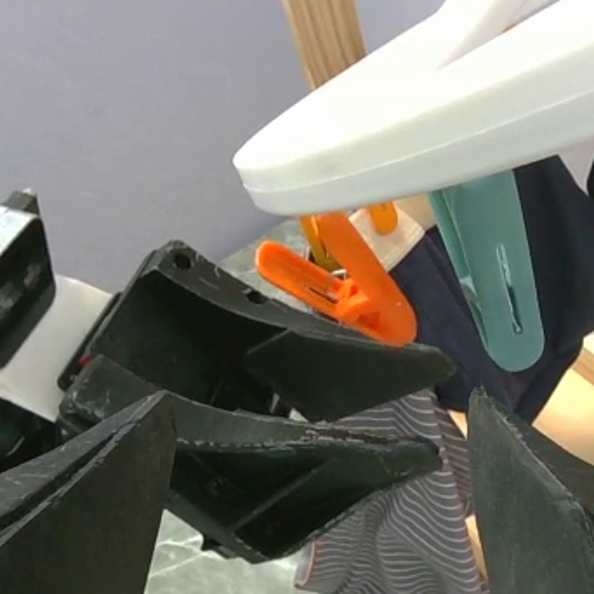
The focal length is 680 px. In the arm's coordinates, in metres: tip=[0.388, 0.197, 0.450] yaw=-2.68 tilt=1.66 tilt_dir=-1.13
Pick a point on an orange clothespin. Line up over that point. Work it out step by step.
Orange clothespin: at (365, 301)
Going straight down, the gripper lands: below the image
Offset right in the image ≈ -0.009 m
Offset up in the image ≈ 0.134 m
Image right, in the arm's axes = (cos(yaw), sin(yaw)) = (cos(-2.68), sin(-2.68)) = (-0.895, -0.445)
Image up, in the arm's axes = (-sin(yaw), cos(yaw)) = (0.445, -0.895)
Move = offset right × image right + offset up × image up = -0.009 × (-0.895, -0.445) + 0.134 × (0.445, -0.895) = (0.068, -0.116) m
Target = tip + move = (0.388, 0.197) + (0.068, -0.116) = (0.456, 0.081) m
Length of the move = √(0.068² + (-0.116)²) = 0.134 m
Lined up to begin with (within 0.02 m)? 0.134 ≥ 0.02, so no
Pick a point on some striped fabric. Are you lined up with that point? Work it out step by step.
Striped fabric: at (395, 561)
Going straight down, the gripper lands: below the image
Offset right in the image ≈ -0.034 m
Offset up in the image ≈ 0.098 m
Image right, in the arm's axes = (cos(yaw), sin(yaw)) = (cos(-2.68), sin(-2.68)) = (-0.895, -0.445)
Image up, in the arm's axes = (-sin(yaw), cos(yaw)) = (0.445, -0.895)
Move = offset right × image right + offset up × image up = -0.034 × (-0.895, -0.445) + 0.098 × (0.445, -0.895) = (0.074, -0.073) m
Target = tip + move = (0.388, 0.197) + (0.074, -0.073) = (0.462, 0.124) m
Length of the move = √(0.074² + (-0.073)²) = 0.104 m
Lined up (within 0.02 m)? 0.104 ≥ 0.02, so no
